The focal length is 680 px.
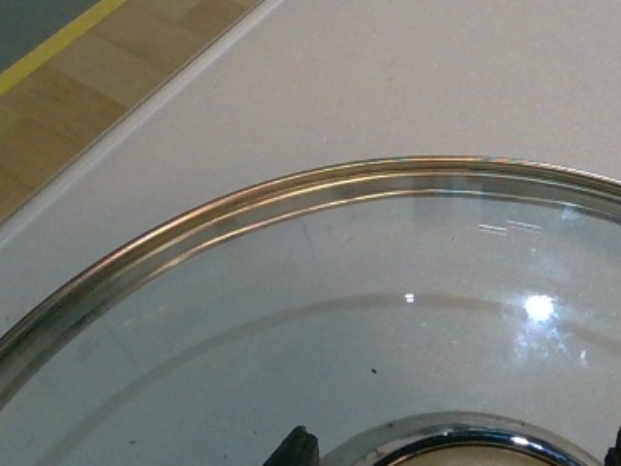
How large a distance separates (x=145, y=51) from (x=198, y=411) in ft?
4.725

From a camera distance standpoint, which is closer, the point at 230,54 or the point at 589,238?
the point at 589,238

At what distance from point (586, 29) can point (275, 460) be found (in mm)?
243

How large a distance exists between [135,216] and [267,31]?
0.331 feet

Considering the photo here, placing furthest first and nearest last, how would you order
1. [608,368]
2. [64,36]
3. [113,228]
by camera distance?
[64,36] → [113,228] → [608,368]

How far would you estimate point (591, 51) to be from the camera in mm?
260

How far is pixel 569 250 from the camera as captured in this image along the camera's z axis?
18.6 centimetres

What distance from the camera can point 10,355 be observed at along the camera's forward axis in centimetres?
16.5

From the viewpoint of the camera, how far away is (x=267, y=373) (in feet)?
0.640

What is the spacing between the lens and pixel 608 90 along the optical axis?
24.6 cm

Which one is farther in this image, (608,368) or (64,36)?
(64,36)

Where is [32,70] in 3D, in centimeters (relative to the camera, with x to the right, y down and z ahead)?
(-57.3, -33.4, 153.6)

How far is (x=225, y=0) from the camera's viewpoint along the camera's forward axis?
1615 mm

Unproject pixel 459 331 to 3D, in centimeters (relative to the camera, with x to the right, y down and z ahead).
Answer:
(4.3, 2.9, 19.1)

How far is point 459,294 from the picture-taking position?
19.3cm

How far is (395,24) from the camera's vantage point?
28.3 cm

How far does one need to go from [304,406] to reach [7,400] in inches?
3.00
